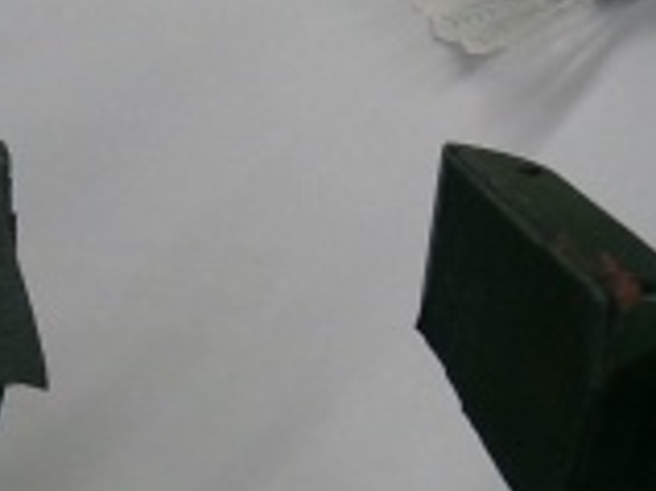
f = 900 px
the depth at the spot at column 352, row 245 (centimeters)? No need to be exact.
Its depth is about 21 centimeters.
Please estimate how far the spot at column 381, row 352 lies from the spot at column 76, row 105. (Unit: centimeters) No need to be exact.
9 centimeters or so.
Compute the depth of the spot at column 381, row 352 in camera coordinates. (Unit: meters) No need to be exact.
Looks like 0.20 meters.
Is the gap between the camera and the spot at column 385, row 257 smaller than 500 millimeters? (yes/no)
yes
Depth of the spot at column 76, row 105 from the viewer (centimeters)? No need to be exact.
20 centimeters from the camera.
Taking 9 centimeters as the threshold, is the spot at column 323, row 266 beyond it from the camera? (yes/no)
yes
